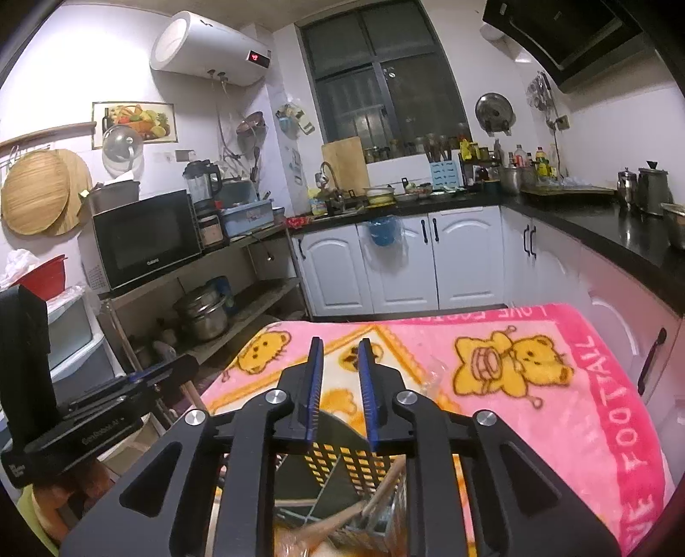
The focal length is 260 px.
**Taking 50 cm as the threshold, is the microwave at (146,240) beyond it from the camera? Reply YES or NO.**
YES

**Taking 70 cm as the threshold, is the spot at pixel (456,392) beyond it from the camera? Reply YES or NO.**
NO

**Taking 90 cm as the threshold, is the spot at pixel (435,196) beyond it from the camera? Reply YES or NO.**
YES

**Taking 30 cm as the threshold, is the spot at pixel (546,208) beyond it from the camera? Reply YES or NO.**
YES

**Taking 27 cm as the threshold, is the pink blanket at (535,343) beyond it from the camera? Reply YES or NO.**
YES

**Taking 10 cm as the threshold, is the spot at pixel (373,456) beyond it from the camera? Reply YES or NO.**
YES

